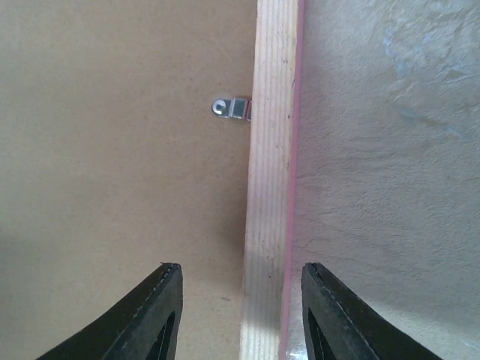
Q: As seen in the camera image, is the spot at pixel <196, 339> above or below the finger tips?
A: Below
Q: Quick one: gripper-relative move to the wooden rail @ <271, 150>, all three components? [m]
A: Right 0.011 metres, then up 0.034 metres, then forward 0.031 metres
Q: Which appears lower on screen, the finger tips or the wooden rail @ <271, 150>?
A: The finger tips
